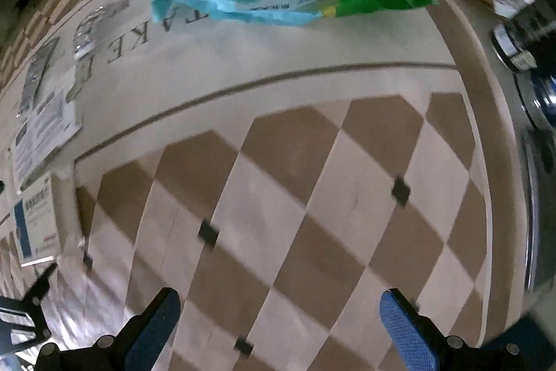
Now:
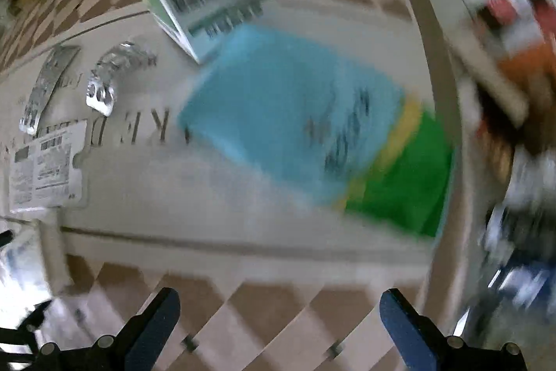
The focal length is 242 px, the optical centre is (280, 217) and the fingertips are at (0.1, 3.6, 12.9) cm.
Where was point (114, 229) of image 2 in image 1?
[109, 133]
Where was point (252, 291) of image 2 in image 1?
[267, 128]
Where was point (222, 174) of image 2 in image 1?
[206, 35]
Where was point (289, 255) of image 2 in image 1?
[297, 78]
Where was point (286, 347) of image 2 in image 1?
[335, 196]
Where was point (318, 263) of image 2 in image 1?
[332, 75]
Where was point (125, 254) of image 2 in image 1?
[122, 152]
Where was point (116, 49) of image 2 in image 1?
[91, 13]
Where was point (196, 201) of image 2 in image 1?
[185, 65]
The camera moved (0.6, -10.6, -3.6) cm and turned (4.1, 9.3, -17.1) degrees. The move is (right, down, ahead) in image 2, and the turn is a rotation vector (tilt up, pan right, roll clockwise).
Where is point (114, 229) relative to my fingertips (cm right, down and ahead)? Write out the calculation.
Same point in image 1: (109, 133)
Lens distortion: too large to triangulate
Depth ≈ 16.5 cm
Right of the camera ≈ -13.8 cm
Down from the camera ≈ 1.0 cm
Offset = (right, down, depth) - fingertips = (-13.8, 1.0, 16.5) - (0.1, 3.6, 12.9) = (-13.9, -2.6, 3.6) cm
If I closed now, would that point be between the fingertips? no
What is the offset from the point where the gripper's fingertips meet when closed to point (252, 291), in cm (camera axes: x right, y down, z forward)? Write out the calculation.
Same point in image 1: (267, 128)
Lens distortion: small
Corrected for the turn = (267, 128) rotated by (-4.1, -9.3, 17.1) degrees = (253, 140)
Parallax in y = 140 - 291 = -151 px
Pixels from centre = 140 - 217 = -77 px
Depth = (focal length × move down - pixels from centre × move ahead) / parallax = (242 × (-10.6) - (-77) × (-3.6)) / (-151) = (-2565.2 - 277.2) / (-151) = -2842.4 / (-151) = 18.8 cm
Right of the camera ≈ -2.3 cm
Down from the camera ≈ 6.0 cm
Offset = (right, down, depth) - fingertips = (-2.3, 6.0, 18.8) - (0.1, 3.6, 12.9) = (-2.4, 2.4, 5.9) cm
If I closed now, would that point be between the fingertips? no
